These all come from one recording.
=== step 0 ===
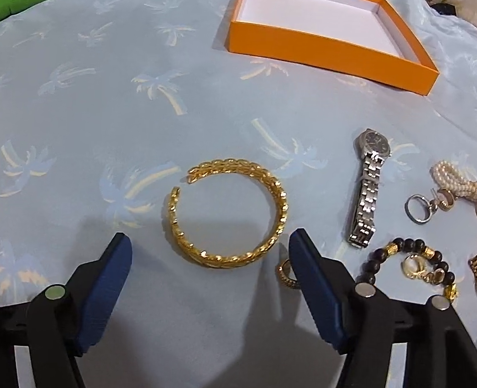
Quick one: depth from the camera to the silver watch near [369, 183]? Its depth is about 15.3cm.
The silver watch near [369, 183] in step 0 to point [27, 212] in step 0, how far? approx 19.2cm
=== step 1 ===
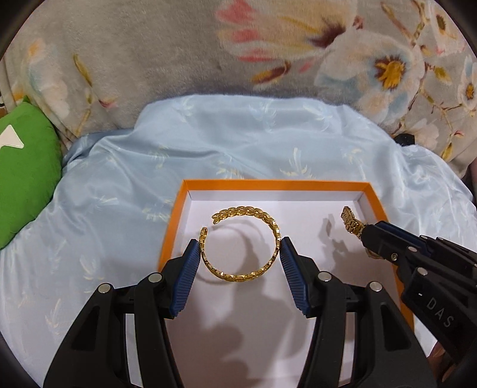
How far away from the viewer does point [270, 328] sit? Somewhere near 11.3cm.
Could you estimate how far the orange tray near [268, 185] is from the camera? Roughly 17.6cm from the viewpoint.
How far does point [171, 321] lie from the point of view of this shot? 11.4cm.
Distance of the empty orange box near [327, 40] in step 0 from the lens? 19.8cm, roughly.
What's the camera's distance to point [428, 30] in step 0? It's roughly 31.5cm from the lens.
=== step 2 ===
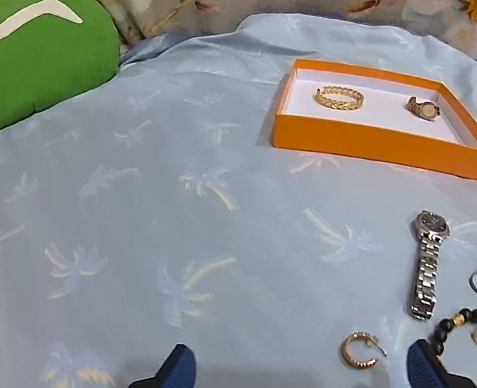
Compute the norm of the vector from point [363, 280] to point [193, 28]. About 53.1cm.
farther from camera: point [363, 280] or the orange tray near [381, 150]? The orange tray near [381, 150] lies farther out.
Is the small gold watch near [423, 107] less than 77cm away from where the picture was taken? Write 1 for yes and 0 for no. 1
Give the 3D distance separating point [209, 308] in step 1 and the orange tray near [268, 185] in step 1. Best guess: 12.4cm.
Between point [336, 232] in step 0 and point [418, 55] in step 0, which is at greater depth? It would be point [418, 55] in step 0.
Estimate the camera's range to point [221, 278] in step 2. 16.8cm or so.
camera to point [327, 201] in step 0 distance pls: Looks like 15.0cm.
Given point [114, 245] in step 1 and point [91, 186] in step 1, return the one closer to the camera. Pretty sure it's point [114, 245] in step 1.
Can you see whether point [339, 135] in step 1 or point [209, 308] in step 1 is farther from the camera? Point [339, 135] in step 1 lies farther out.
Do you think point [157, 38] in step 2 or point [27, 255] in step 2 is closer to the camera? Closer: point [27, 255] in step 2
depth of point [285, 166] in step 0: The camera is 16.0cm from point [285, 166] in step 0.
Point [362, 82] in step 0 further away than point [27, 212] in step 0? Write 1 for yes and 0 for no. 1
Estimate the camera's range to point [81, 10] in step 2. I'd say 46.7cm.
